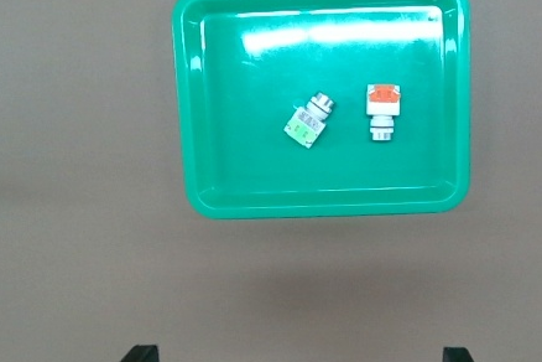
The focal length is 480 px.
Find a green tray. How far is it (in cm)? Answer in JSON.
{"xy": [259, 47], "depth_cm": 56.4}
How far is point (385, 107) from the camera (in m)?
0.54
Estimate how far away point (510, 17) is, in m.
0.55
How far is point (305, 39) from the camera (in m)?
0.56
